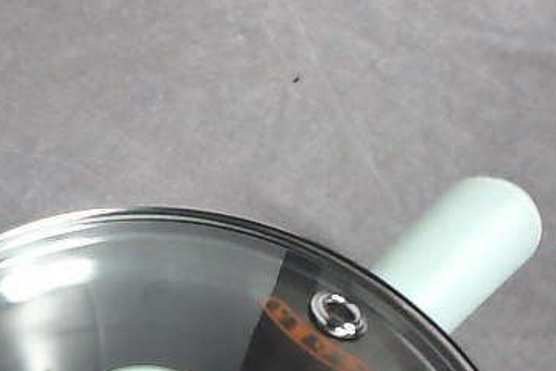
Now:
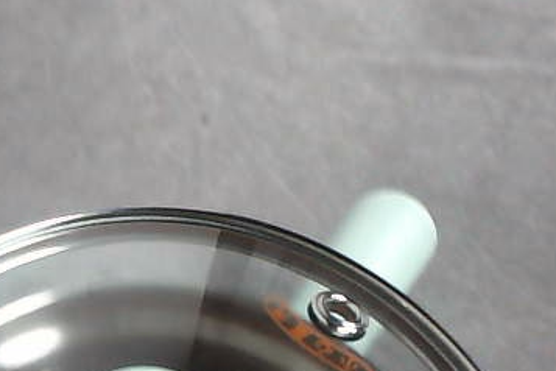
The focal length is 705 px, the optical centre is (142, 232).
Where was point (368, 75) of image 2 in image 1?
[485, 58]
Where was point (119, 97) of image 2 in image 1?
[209, 43]
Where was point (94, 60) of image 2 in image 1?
[190, 1]
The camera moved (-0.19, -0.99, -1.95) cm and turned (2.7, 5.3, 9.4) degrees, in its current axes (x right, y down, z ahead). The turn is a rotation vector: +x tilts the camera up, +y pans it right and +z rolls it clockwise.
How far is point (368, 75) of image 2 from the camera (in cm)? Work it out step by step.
Match in image 1: (485, 58)
Lens distortion: small
Corrected for the turn = (485, 58) rotated by (-2.7, -5.3, -9.4) degrees = (376, 53)
Disparity in y = 53 - 75 = -22 px
Pixels from centre = 53 - 232 = -179 px
Depth = (focal length × move down - pixels from centre × move ahead) / disparity = (705 × (-0.99) - (-179) × (-1.95)) / (-22) = (-697.95 - 349.05) / (-22) = -1047 / (-22) = 47.6 cm
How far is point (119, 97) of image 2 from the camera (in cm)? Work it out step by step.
Match in image 1: (209, 43)
Lens distortion: small
Corrected for the turn = (209, 43) rotated by (-2.7, -5.3, -9.4) degrees = (115, 76)
Disparity in y = 76 - 97 = -21 px
Pixels from centre = 76 - 232 = -156 px
Depth = (focal length × move down - pixels from centre × move ahead) / disparity = (705 × (-0.99) - (-156) × (-1.95)) / (-21) = (-697.95 - 304.2) / (-21) = -1002.15 / (-21) = 47.7 cm
